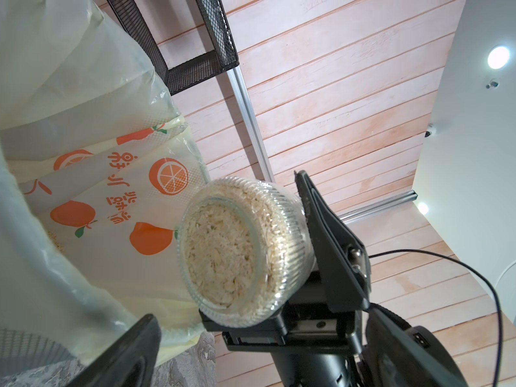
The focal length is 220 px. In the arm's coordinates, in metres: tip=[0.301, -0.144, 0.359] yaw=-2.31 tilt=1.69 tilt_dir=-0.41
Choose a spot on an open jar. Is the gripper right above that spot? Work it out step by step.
Open jar: at (243, 247)
Going straight down, the gripper lands at: (263, 320)
Error right in the picture ≈ -0.029 m
Error up in the picture ≈ 0.007 m
Picture right, in the arm's axes = (cos(yaw), sin(yaw)) = (cos(-2.31), sin(-2.31)) = (-0.674, -0.739)
Picture up, in the arm's axes = (-sin(yaw), cos(yaw)) = (0.739, -0.674)
Move = error right × picture right + error up × picture up = -0.029 × (-0.674, -0.739) + 0.007 × (0.739, -0.674) = (0.025, 0.017) m
Target = tip + move = (0.301, -0.144) + (0.025, 0.017) = (0.326, -0.127) m
Length of the move = √(0.025² + 0.017²) = 0.030 m
Lined up (within 0.02 m)? 0.030 ≥ 0.02, so no
